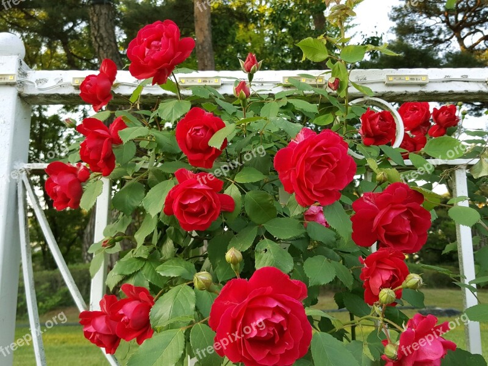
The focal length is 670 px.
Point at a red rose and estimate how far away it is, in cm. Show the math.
Pixel: (315, 167)
Edge pixels: (277, 171), (354, 162)
Size in pixels = √((354 - 277)² + (171 - 162)²) = 78 px
Physical size ≈ 8.5 cm
Distance from the camera = focal length · physical size / size in pixels = 670 · 8.5 / 78 = 73.0 cm
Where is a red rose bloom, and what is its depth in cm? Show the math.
Pixel: (391, 219)
Edge pixels: (351, 218), (430, 220)
Size in pixels = √((430 - 351)² + (220 - 218)²) = 79 px
Physical size ≈ 9.3 cm
Distance from the camera = focal length · physical size / size in pixels = 670 · 9.3 / 79 = 78.9 cm
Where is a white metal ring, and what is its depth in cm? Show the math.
Pixel: (385, 108)
Edge pixels: (373, 97), (393, 147)
Size in pixels = √((393 - 373)² + (147 - 97)²) = 54 px
Physical size ≈ 8.5 cm
Distance from the camera = focal length · physical size / size in pixels = 670 · 8.5 / 54 = 105.5 cm
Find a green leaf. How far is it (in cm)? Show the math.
Pixel: (173, 306)
Edge pixels: (150, 323), (193, 291)
Size in pixels = √((193 - 150)² + (323 - 291)²) = 54 px
Physical size ≈ 6.0 cm
Distance from the camera = focal length · physical size / size in pixels = 670 · 6.0 / 54 = 74.4 cm
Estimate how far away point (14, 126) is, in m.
1.076
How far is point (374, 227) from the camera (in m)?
0.776
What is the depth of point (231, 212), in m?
0.813
